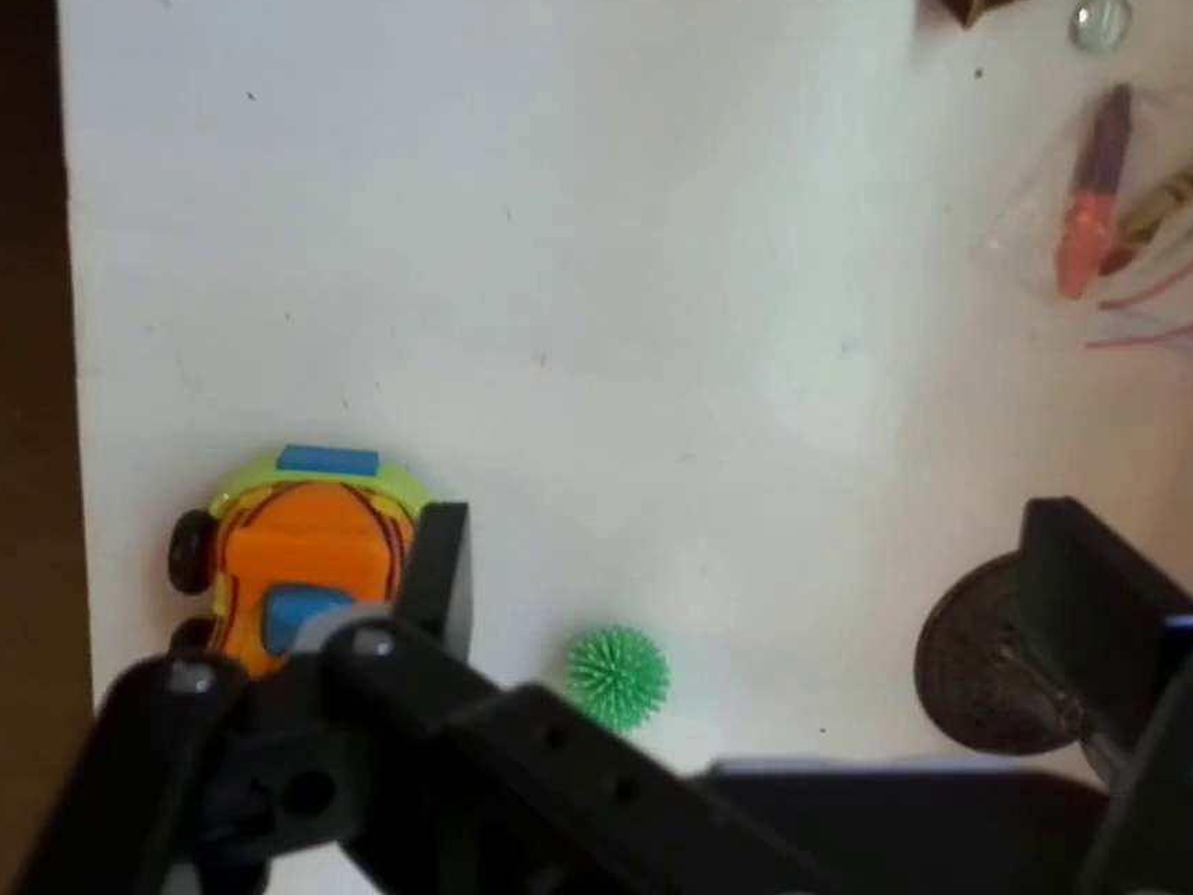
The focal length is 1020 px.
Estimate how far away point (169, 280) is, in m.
0.33
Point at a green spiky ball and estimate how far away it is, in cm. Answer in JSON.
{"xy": [616, 679], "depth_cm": 35.6}
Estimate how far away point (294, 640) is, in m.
0.32
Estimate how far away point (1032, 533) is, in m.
0.16
